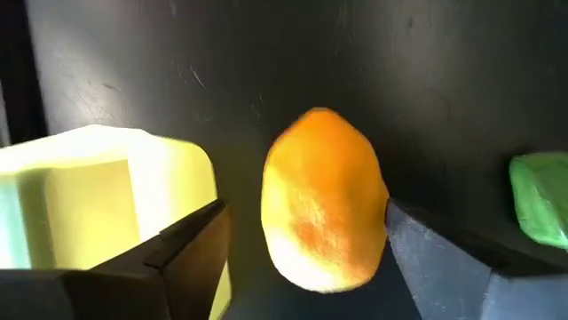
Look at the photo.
depth of the orange-yellow lemon at 325,201
(Unit: cm)

around 10.7 centimetres

Could you figure out which of pixel 228,147 and pixel 525,27 is farther away?

pixel 228,147

Estimate, in the real 3D scene, the distance from pixel 166,238 to the orange-yellow lemon at 325,201. (Unit: cm)

around 5.7 centimetres

What's the distance to pixel 325,128 from the camera position (cm)?

around 11.8 centimetres

Please tell me the depth of pixel 499,100 as seen from the camera. (Unit: cm)

around 12.7 centimetres

Which sits closer to the camera, pixel 509,71 or pixel 166,238, in this frame?

pixel 166,238

Estimate the distance from the camera to pixel 54,122. (Unit: cm)

around 22.9 centimetres

How far does pixel 499,100 sit from pixel 325,128 (cm)?

around 8.1 centimetres

